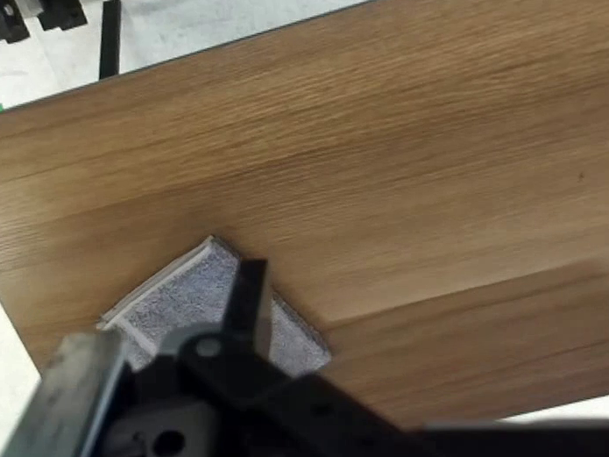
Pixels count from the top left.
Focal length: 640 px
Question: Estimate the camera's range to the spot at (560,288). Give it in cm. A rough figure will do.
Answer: From where the picture was taken, the spot at (560,288) is about 59 centimeters away.

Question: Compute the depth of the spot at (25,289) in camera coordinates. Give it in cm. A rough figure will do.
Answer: The camera sees the spot at (25,289) at a depth of 64 centimeters.

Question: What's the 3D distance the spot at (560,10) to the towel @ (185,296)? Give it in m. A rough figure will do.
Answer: The actual distance between the spot at (560,10) and the towel @ (185,296) is close to 0.41 meters.

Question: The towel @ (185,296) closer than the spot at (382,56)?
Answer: no

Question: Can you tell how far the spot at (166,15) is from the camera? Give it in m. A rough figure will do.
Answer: Along the camera's viewing axis, the spot at (166,15) is 1.20 meters out.

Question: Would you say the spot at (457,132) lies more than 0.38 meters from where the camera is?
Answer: yes

